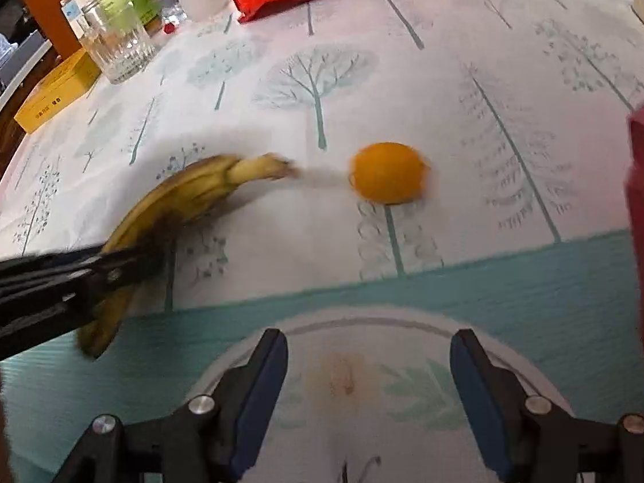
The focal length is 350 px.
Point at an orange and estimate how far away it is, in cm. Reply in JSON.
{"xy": [389, 172], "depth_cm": 16.0}
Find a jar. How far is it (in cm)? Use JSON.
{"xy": [115, 21], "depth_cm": 27.6}
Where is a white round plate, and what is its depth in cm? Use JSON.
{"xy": [367, 452], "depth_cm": 12.5}
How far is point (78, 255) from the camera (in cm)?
14.6
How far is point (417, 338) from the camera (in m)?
0.145
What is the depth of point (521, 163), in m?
0.179
